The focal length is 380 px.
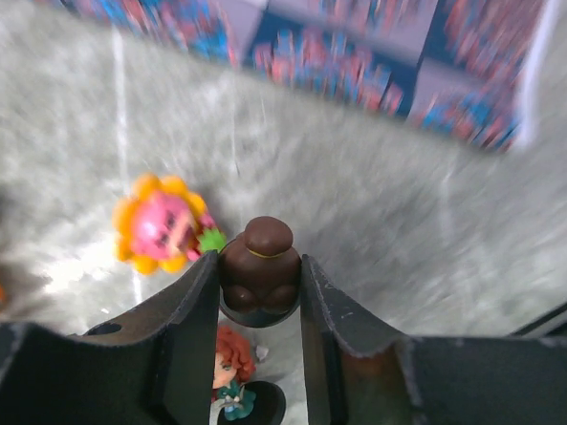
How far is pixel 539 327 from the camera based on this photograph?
0.863 ft

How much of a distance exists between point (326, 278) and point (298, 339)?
15.4cm

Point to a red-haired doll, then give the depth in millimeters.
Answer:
[232, 373], 220 millimeters

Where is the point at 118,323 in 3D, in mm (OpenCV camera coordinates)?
(-35, 24, 79)

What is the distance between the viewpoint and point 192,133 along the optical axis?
255mm

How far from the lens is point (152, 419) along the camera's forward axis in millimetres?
68

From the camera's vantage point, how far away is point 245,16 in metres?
0.26

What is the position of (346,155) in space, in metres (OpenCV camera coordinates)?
(0.044, -0.040, 0.261)

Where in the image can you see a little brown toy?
[258,264]

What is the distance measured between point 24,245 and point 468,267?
0.30 metres

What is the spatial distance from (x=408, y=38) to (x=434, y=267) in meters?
0.16

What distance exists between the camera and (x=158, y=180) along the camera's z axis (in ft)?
0.68

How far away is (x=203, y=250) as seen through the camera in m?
0.23

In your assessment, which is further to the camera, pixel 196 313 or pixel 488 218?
pixel 488 218

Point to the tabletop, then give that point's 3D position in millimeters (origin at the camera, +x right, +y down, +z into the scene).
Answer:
(404, 206), at (85, -4, 262)

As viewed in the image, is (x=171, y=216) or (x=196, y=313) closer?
(x=196, y=313)

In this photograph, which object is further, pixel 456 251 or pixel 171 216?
pixel 456 251

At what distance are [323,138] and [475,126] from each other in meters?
0.10

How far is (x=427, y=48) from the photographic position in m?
0.27

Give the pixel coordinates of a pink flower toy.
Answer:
(161,225)

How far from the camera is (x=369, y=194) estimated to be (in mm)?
261
